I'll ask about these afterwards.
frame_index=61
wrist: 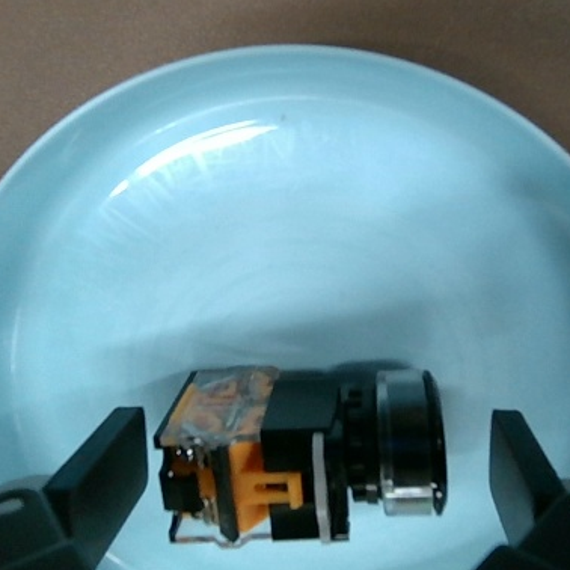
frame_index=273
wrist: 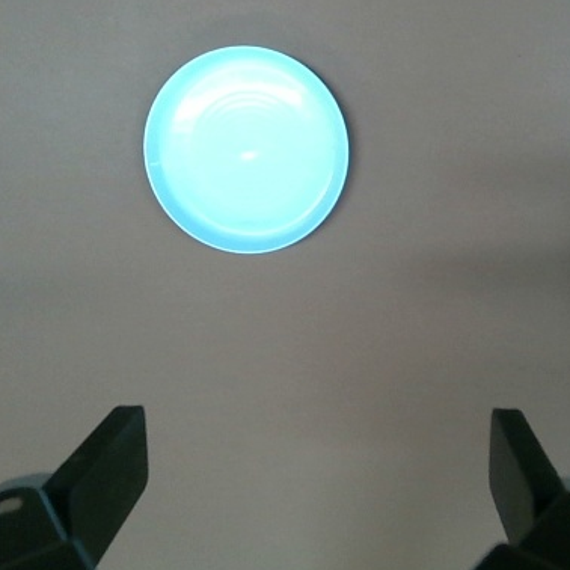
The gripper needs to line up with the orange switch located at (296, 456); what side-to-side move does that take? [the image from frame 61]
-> Left by 3 millimeters.
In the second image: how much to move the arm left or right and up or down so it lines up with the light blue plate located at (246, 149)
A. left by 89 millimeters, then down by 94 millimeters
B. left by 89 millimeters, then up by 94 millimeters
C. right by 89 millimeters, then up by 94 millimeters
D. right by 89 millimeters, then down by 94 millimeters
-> B
